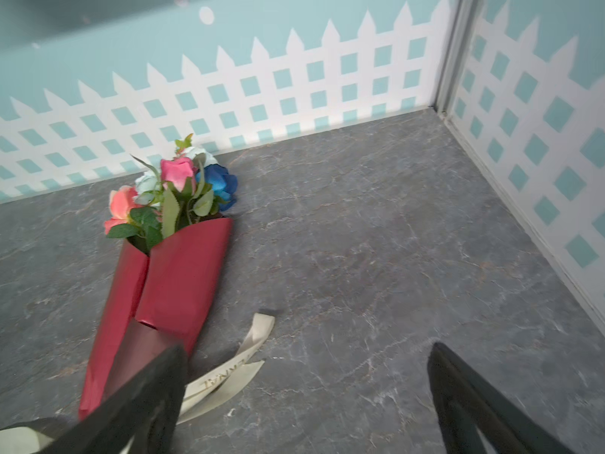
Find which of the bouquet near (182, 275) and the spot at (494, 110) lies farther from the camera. The spot at (494, 110).
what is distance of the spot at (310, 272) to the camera About 33.6 centimetres.
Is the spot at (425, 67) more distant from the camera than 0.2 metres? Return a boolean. True
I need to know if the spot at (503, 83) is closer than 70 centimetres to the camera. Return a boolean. True
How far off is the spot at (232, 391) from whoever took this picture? About 27.9 centimetres.
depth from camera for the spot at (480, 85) About 40.8 centimetres.
